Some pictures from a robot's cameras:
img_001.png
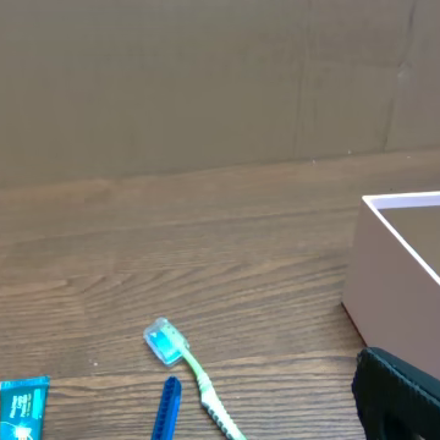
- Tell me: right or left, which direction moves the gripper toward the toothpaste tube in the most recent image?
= left
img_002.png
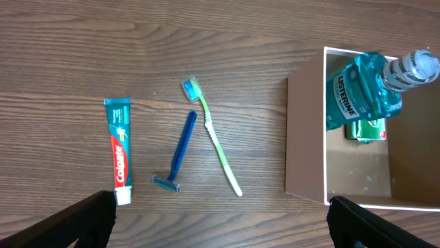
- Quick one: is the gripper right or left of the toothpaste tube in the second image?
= right
